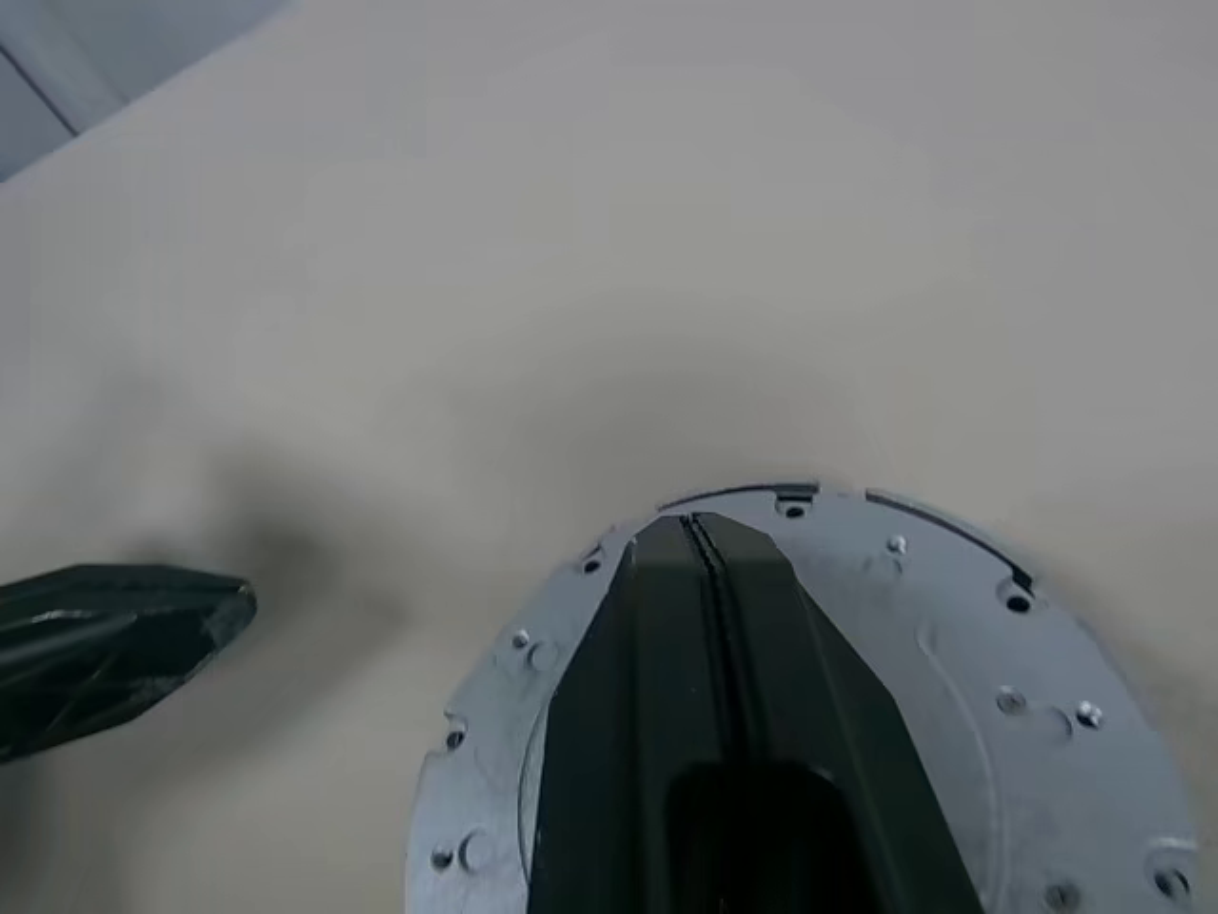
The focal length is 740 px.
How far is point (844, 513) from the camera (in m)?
0.112
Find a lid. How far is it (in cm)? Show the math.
Location: (990, 705)
Opposite edges: (453, 697), (1133, 697)
Apparent size = 1133 - 453 = 680 px
Actual size ~ 8.8 cm
Depth = focal length * actual size / apparent size = 740 * 8.8 / 680 = 9.6 cm
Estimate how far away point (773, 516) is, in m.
0.115
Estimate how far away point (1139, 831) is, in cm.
7.7
